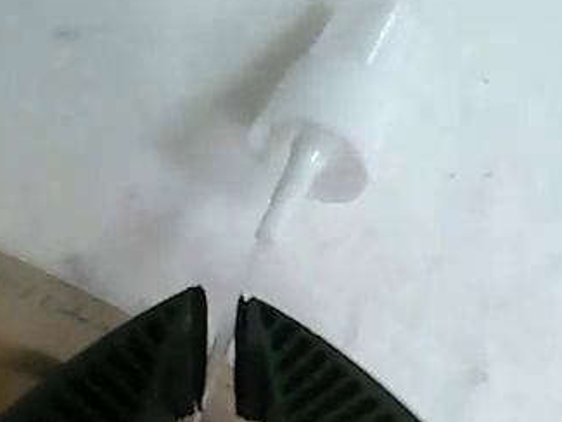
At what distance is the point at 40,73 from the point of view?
17.0 centimetres

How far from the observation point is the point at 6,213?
0.556 feet

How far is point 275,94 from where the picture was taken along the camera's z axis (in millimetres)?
168

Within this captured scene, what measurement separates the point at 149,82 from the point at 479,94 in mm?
75

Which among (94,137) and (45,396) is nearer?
(45,396)

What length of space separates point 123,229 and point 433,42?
0.269 ft

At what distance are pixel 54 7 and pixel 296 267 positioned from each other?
0.078 meters

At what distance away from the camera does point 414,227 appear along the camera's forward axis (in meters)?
0.183

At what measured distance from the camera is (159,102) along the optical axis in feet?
0.567

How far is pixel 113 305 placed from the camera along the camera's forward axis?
17.1cm

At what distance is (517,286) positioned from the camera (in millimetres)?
186

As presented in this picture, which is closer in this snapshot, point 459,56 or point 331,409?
point 331,409

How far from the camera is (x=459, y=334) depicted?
185mm

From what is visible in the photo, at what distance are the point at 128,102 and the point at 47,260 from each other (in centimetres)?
3.9

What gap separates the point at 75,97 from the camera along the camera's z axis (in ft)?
0.561

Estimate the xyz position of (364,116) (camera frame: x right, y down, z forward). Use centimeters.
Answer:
(1.7, -2.0, 16.7)

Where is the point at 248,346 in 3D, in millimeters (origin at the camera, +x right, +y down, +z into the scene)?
(-5, 22, 127)

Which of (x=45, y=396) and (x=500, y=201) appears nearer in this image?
(x=45, y=396)

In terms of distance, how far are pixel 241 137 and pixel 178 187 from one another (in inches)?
0.70

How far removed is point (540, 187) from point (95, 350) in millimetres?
115

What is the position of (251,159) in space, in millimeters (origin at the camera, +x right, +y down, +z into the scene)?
(-7, -11, 175)
